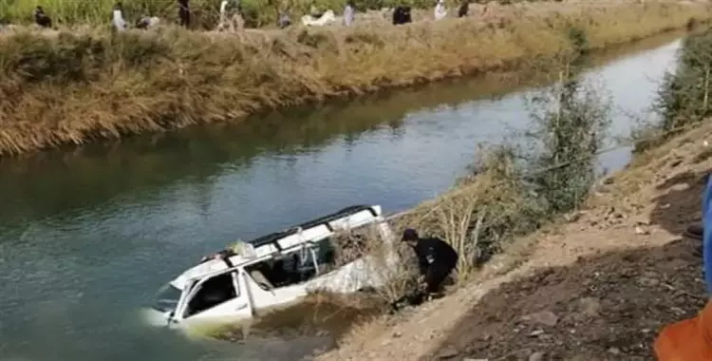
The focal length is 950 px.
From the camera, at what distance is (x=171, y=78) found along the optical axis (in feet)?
92.4

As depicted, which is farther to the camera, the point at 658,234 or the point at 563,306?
the point at 658,234

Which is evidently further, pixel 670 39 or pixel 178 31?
pixel 670 39

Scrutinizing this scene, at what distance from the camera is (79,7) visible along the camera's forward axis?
3123 cm

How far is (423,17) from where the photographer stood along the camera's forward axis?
41000 mm

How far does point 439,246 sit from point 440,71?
24.3 metres

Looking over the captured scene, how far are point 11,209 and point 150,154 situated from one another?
5756 mm

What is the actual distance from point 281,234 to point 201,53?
1596cm

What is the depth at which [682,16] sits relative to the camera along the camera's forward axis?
52406 mm

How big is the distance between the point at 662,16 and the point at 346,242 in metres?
42.0

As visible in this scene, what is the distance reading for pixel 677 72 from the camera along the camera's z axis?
67.6 feet

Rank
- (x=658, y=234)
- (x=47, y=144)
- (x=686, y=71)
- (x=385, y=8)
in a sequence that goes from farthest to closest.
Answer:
(x=385, y=8), (x=47, y=144), (x=686, y=71), (x=658, y=234)

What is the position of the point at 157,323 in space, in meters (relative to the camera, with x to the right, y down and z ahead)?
(-2.81, 2.02, 13.41)

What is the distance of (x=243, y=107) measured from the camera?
1172 inches

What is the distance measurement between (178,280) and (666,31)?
42093 mm

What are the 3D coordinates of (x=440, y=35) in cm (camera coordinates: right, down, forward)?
(327, -563, 3691)

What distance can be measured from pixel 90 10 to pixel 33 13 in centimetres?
186

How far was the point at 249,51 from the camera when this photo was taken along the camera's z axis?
3086 centimetres

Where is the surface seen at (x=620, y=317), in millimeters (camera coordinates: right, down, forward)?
(2057, 1067, 7383)

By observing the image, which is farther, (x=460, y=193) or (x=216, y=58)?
(x=216, y=58)

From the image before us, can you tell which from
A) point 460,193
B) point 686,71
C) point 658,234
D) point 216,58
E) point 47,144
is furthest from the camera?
point 216,58

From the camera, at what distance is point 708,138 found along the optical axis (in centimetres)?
1623

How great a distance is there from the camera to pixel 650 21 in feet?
164
